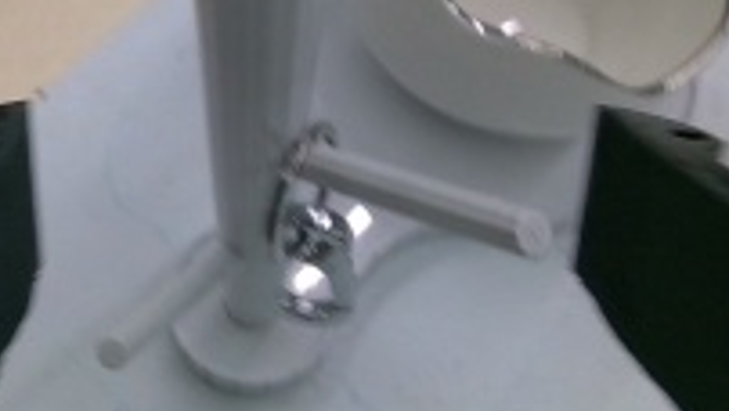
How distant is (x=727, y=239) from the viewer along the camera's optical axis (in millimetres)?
85

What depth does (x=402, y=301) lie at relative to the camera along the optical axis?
290mm

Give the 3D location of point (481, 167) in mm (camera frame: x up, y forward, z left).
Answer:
(15, 300, -42)

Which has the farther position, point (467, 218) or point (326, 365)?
point (326, 365)

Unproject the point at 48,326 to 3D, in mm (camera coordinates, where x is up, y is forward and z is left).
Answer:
(-43, 267, 111)

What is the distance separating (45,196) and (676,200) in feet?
0.807

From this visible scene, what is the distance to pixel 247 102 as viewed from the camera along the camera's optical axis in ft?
0.428

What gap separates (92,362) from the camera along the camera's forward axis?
10.42 inches

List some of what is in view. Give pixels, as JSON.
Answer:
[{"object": "small silver ring", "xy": [315, 246]}]

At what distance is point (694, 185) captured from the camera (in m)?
0.088

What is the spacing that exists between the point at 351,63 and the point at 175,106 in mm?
72

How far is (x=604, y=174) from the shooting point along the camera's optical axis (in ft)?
0.341

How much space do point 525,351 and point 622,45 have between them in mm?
121

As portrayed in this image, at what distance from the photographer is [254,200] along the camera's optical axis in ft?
0.551

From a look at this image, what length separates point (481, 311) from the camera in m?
0.293

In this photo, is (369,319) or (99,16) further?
(99,16)

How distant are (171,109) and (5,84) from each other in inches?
3.29
